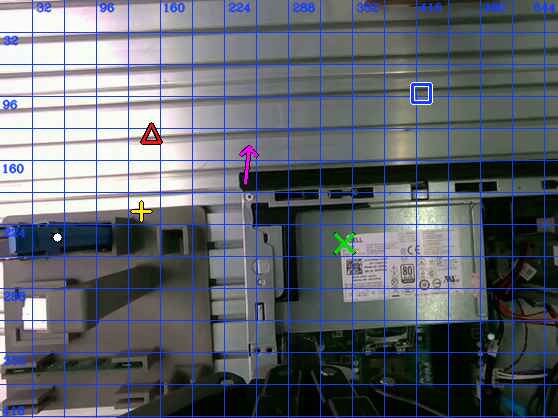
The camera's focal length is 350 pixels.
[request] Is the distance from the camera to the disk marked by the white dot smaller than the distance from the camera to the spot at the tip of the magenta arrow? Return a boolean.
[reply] True
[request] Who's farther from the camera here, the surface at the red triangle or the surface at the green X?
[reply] The surface at the red triangle
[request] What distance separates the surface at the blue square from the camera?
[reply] About 384 millimeters
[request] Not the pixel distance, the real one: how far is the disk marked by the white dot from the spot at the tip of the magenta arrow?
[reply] About 205 millimeters
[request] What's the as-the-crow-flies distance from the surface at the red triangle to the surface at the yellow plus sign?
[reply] About 87 millimeters
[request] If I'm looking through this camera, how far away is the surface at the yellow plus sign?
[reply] About 372 millimeters
